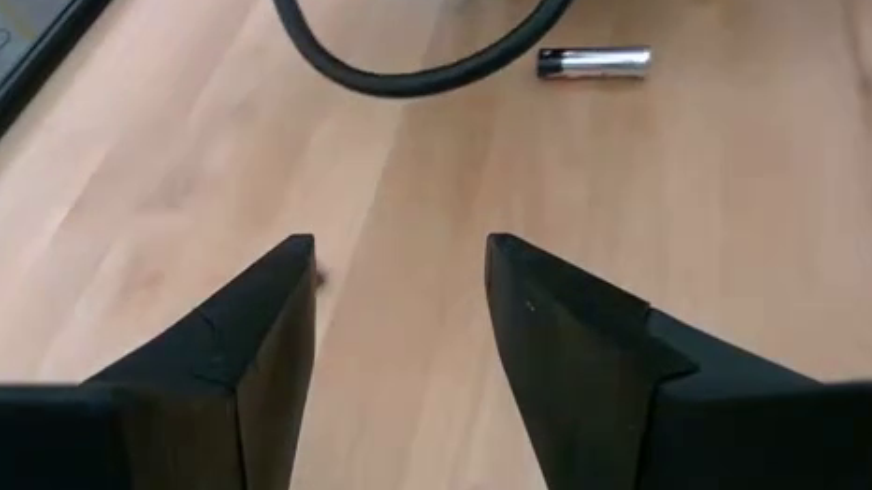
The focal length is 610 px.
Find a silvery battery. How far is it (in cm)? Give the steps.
Position in the image: (595, 60)
Endpoints: (535, 64), (651, 61)
Apparent size = √((651 − 535)² + (64 − 61)²) = 116 px
True size ≈ 5.0 cm
Distance from the camera = focal length × true size / apparent size = 610 × 5.0 / 116 = 26.3 cm
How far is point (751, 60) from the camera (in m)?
0.259
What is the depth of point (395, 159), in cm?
29.3
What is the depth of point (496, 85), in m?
0.301
